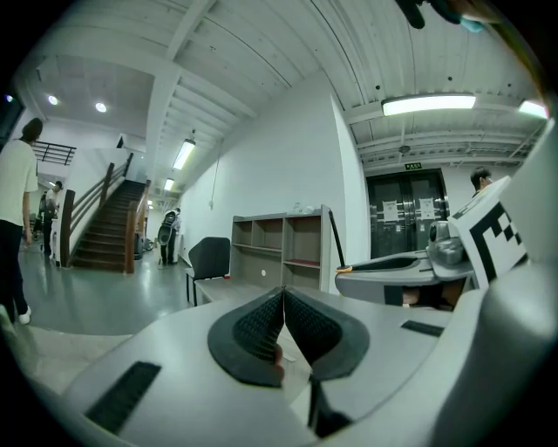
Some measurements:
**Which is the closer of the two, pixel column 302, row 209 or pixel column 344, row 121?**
Pixel column 302, row 209.

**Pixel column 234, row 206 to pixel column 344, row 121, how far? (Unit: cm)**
161 cm.

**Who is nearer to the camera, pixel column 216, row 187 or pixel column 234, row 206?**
Pixel column 234, row 206.

